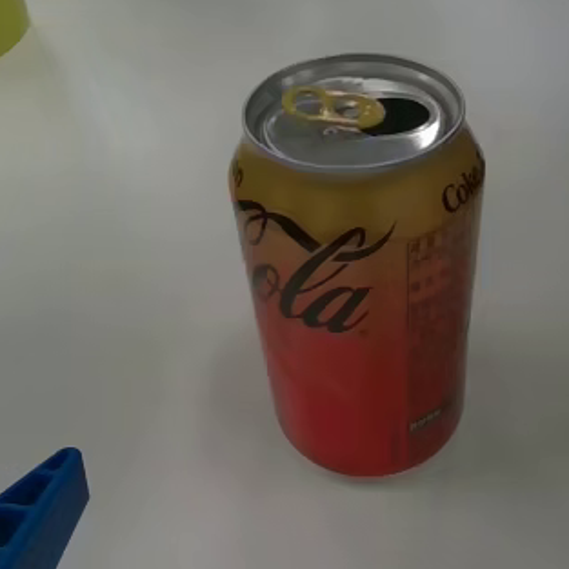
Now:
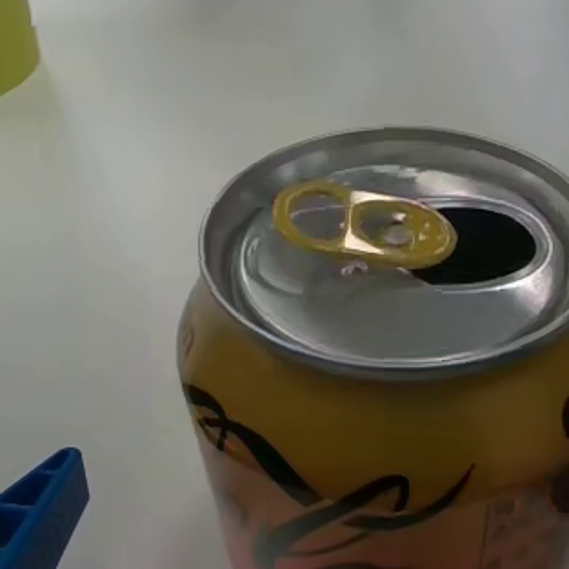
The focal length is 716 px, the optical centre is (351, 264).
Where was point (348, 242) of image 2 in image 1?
[325, 116]
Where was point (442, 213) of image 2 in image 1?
[377, 100]
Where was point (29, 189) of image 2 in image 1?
[48, 132]
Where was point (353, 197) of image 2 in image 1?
[327, 93]
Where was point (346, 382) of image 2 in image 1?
[330, 181]
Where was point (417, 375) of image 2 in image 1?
[365, 173]
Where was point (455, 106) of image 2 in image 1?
[399, 46]
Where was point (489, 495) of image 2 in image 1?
[407, 239]
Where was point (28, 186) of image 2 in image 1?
[45, 129]
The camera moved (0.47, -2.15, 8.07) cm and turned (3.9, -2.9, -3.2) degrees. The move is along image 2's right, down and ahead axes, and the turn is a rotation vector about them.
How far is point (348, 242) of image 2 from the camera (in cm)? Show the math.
Match in image 1: (325, 116)
Lens distortion: small
Corrected for the turn = (325, 116) rotated by (-3.9, 2.9, 3.2) degrees = (368, 166)
Disparity in y = 166 - 242 = -76 px
Pixels from centre = 166 - 264 = -98 px
Depth = (focal length * move down - pixels from centre * move ahead) / disparity = (716 * (-2.15) - (-98) * 8.07) / (-76) = (-1539.4 - (-790.86)) / (-76) = -748.54 / (-76) = 9.8 cm
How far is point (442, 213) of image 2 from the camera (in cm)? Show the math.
Match in image 1: (377, 100)
Lens distortion: small
Corrected for the turn = (377, 100) rotated by (-3.9, 2.9, 3.2) degrees = (420, 153)
Disparity in y = 153 - 213 = -60 px
Pixels from centre = 153 - 264 = -111 px
Depth = (focal length * move down - pixels from centre * move ahead) / disparity = (716 * (-2.15) - (-111) * 8.07) / (-60) = (-1539.4 - (-895.77)) / (-60) = -643.63 / (-60) = 10.7 cm
